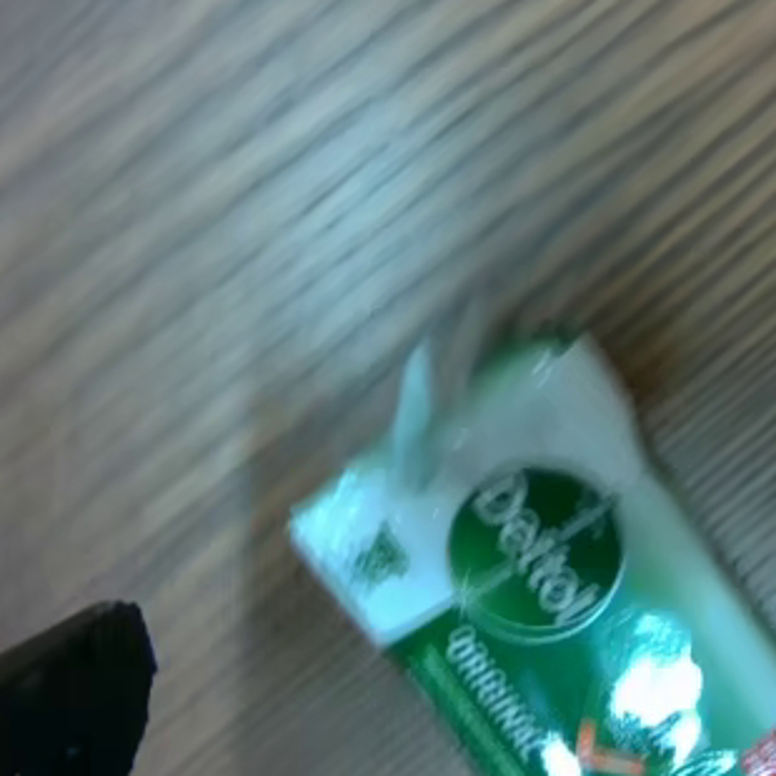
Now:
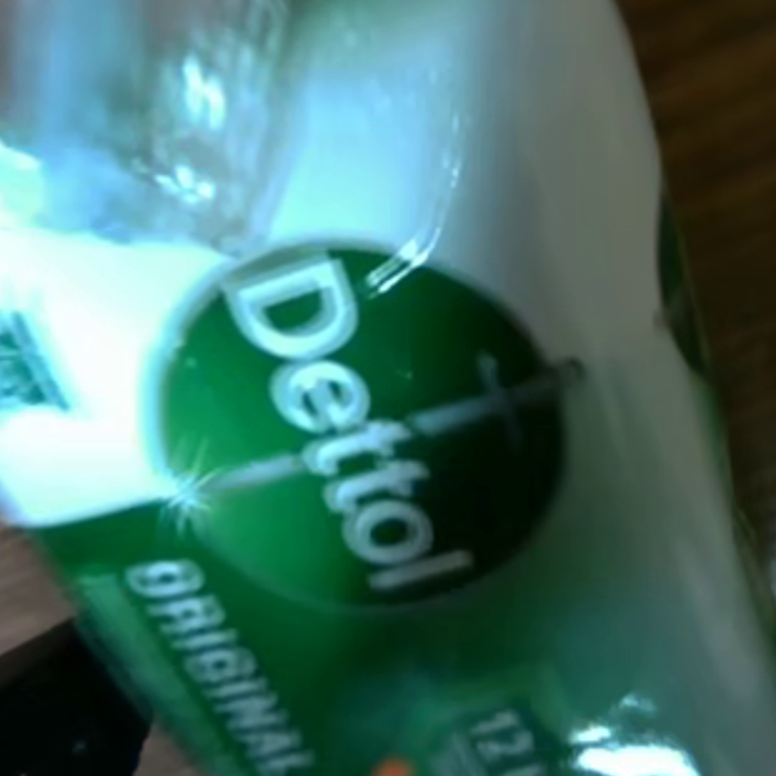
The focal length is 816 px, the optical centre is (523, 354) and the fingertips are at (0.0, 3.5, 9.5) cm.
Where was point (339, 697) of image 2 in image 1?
[552, 692]
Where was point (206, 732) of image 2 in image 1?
[490, 739]
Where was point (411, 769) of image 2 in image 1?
[595, 729]
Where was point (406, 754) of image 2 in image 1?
[591, 720]
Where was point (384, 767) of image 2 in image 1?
[581, 730]
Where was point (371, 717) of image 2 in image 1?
[569, 701]
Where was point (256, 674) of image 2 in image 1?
[512, 691]
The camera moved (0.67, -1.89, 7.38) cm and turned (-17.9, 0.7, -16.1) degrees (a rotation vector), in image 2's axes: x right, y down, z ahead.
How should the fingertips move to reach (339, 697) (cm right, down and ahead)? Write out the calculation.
Same point in image 1: (552, 692)
Lens distortion: small
Corrected for the turn = (552, 692) rotated by (17.9, -0.7, 16.1) degrees = (487, 417)
Disparity in y = 417 - 697 = -280 px
Pixels from centre = 417 - 354 = 63 px
Depth = (focal length * move down - pixels from centre * move ahead) / disparity = (816 * (-1.89) - 63 * 7.38) / (-280) = (-1542.24 - 464.94) / (-280) = -2007.18 / (-280) = 7.2 cm
Right of the camera = (x - centre x) * depth / focal length = (339 - 523) * 7.2 / 816 = -1.6 cm
Down from the camera = (y - centre y) * depth / focal length = (697 - 354) * 7.2 / 816 = 3.0 cm
Offset = (right, down, depth) - fingertips = (-1.6, 3.0, 7.2) - (0.0, 3.5, 9.5) = (-1.6, -0.5, -2.3) cm
Between the fingers? maybe
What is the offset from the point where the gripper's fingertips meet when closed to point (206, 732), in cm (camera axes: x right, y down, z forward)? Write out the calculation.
Same point in image 1: (490, 739)
Lens distortion: small
Corrected for the turn = (490, 739) rotated by (17.9, -0.7, 16.1) degrees = (421, 440)
Disparity in y = 440 - 732 = -292 px
Pixels from centre = 440 - 354 = 86 px
Depth = (focal length * move down - pixels from centre * move ahead) / disparity = (816 * (-1.89) - 86 * 7.38) / (-292) = (-1542.24 - 634.68) / (-292) = -2176.92 / (-292) = 7.5 cm
Right of the camera = (x - centre x) * depth / focal length = (206 - 523) * 7.5 / 816 = -2.9 cm
Down from the camera = (y - centre y) * depth / focal length = (732 - 354) * 7.5 / 816 = 3.5 cm
Offset = (right, down, depth) - fingertips = (-2.9, 3.5, 7.5) - (0.0, 3.5, 9.5) = (-2.9, 0.0, -2.0) cm
Between the fingers? maybe
